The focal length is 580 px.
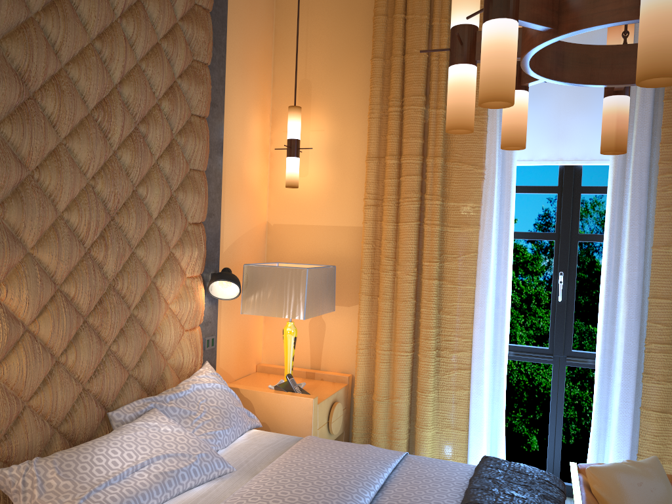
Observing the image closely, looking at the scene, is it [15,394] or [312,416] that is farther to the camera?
[312,416]

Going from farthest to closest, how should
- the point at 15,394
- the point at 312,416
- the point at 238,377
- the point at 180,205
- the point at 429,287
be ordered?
the point at 238,377 > the point at 429,287 > the point at 312,416 > the point at 180,205 > the point at 15,394

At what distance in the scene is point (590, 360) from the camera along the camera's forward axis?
3.67 m

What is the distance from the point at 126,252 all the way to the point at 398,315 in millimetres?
1692

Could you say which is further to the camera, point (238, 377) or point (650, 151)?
point (238, 377)

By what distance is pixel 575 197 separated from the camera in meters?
3.68

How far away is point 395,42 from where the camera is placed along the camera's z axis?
3593mm

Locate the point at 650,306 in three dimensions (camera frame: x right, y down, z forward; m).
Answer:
(1.73, 0.24, 3.21)

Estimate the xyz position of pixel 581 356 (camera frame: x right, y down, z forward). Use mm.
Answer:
(1556, 583, 3694)

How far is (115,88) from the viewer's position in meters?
2.58

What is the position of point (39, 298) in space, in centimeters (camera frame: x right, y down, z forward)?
(-113, 13, 222)

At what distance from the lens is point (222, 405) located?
3.01m

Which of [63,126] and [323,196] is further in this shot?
[323,196]

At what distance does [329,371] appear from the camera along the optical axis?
403 centimetres

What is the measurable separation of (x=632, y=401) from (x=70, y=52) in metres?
3.27

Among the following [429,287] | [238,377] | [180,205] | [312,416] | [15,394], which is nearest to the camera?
[15,394]

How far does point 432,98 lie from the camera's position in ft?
11.6

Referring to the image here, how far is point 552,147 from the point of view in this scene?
370 centimetres

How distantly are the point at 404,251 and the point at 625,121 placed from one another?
1700 mm

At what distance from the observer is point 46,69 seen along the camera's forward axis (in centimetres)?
220

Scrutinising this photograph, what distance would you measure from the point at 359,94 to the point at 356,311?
1457 millimetres

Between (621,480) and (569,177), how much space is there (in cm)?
193

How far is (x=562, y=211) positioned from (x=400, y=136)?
3.72 feet
